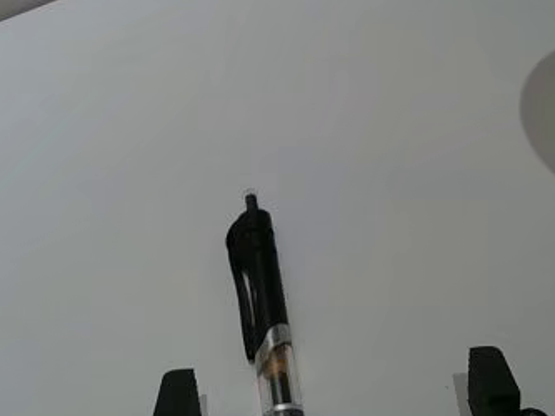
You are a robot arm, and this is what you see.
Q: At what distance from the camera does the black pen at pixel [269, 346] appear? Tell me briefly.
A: Relative to the camera, the black pen at pixel [269, 346] sits at a depth of 199mm.
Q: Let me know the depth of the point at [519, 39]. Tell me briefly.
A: The estimated depth of the point at [519, 39] from the camera is 276mm.
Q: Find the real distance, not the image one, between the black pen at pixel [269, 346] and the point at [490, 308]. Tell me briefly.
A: The black pen at pixel [269, 346] and the point at [490, 308] sit about 72mm from each other.
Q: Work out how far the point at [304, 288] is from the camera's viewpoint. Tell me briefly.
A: The range from the camera to the point at [304, 288] is 221mm.
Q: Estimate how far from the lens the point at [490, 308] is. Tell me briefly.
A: The point at [490, 308] appears at a camera distance of 210mm.
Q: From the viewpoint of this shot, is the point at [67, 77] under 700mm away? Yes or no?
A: Yes.
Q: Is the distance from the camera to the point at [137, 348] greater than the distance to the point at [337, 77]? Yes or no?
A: No.
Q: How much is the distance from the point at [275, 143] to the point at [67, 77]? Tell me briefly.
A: The actual distance between the point at [275, 143] and the point at [67, 77] is close to 100mm.
